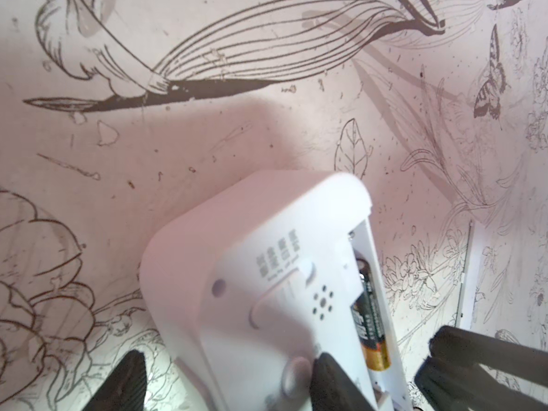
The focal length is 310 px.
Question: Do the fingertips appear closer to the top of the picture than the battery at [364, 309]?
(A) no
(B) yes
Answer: (A)

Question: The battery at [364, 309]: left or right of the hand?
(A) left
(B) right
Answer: (B)

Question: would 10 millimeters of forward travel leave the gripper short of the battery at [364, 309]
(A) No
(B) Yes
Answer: (B)

